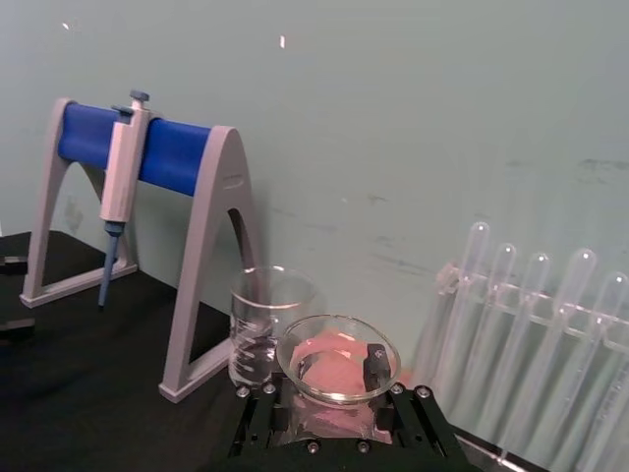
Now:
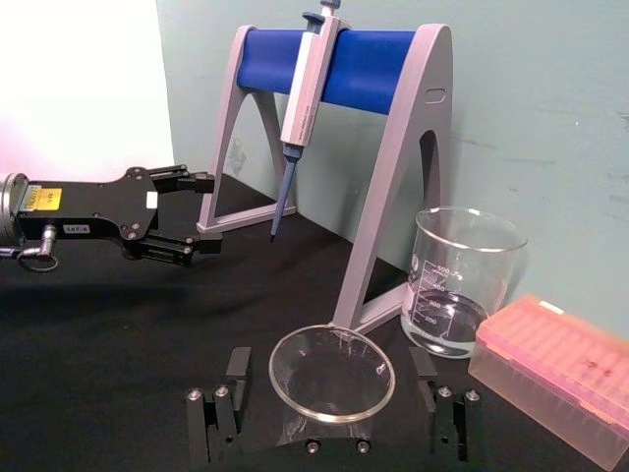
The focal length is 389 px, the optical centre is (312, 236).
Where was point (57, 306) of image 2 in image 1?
out of view
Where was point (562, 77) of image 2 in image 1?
[330, 164]
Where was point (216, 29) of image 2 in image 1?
[39, 87]
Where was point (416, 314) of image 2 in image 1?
[237, 364]
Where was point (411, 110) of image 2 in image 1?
[210, 196]
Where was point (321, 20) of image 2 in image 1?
[131, 113]
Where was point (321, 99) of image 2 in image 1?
[139, 179]
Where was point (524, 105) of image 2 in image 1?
[309, 183]
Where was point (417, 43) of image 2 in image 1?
[212, 140]
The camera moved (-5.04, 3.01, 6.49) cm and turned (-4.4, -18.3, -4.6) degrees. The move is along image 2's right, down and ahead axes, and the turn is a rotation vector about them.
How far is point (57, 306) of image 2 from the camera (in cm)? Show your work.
Match in image 1: out of view, so can't triangulate
Depth by eye: about 38.9 cm
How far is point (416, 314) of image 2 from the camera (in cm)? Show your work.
Match in image 1: (237, 364)
Lens distortion: small
Corrected for the turn = (237, 364) rotated by (4.4, 18.3, 4.6) degrees = (354, 329)
Disparity in x = 354 - 416 = -62 px
Pixels from centre = 354 - 312 = 42 px
Depth = (focal length * move right - pixels from centre * move ahead) / disparity = (389 * (-5.04) - 42 * 6.49) / (-62) = (-1960.56 - 272.58) / (-62) = -2233.14 / (-62) = 36.0 cm
